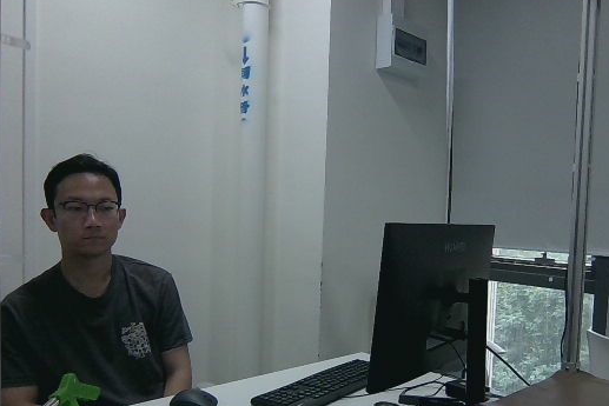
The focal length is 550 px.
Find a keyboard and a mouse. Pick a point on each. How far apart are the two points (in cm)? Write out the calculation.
Keyboard: at (305, 394), depth ~ 131.0 cm
Mouse: at (198, 400), depth ~ 121.8 cm
Difference across the image ~ 22.8 cm
Depth difference = 131.0 - 121.8 = 9.2 cm
Distance = sqrt(difference across the image**2 + depth difference**2) = sqrt(22.8**2 + 9.2**2) = 24.6 cm
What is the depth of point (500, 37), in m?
2.846
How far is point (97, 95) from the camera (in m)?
2.238
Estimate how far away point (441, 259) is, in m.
1.135
